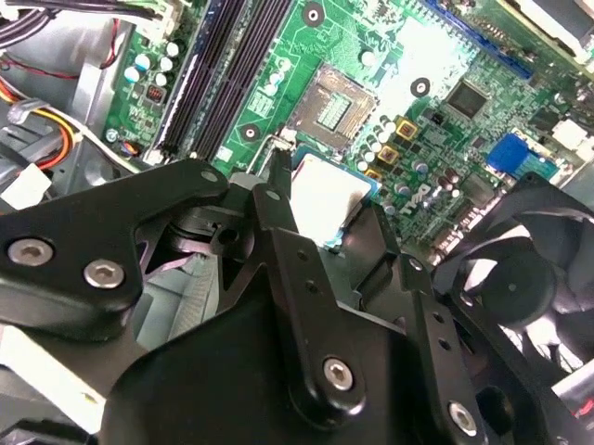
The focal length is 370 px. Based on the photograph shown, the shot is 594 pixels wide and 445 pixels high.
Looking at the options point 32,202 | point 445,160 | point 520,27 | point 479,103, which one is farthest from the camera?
point 445,160

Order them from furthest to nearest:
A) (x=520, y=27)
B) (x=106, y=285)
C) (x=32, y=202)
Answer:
(x=32, y=202) → (x=520, y=27) → (x=106, y=285)

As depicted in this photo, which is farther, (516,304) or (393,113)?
(393,113)

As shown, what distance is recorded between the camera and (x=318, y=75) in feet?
0.690

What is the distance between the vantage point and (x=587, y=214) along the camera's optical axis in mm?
159

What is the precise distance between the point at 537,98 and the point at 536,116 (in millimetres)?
10

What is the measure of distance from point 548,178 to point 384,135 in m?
0.099

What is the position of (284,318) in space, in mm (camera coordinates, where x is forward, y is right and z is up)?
(73, -2, -20)

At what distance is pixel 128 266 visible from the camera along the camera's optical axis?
7.0 centimetres

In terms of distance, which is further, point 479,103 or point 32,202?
point 479,103

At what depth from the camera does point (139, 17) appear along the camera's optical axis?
0.165 m

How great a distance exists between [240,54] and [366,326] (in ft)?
0.557

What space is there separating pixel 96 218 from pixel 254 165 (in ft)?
0.543

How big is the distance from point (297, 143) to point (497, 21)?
0.120m

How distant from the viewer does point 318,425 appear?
0.060 m

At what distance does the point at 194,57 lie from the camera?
18.6 centimetres

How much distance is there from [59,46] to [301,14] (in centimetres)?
14.3

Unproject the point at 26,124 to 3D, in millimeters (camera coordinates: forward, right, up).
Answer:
(201, -149, 52)

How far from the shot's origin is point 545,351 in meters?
0.154

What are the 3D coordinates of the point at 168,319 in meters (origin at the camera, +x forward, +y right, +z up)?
(0.314, -0.109, -0.086)

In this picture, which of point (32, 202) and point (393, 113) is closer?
point (32, 202)

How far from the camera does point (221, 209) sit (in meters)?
0.107

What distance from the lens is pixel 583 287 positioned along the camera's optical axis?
152mm
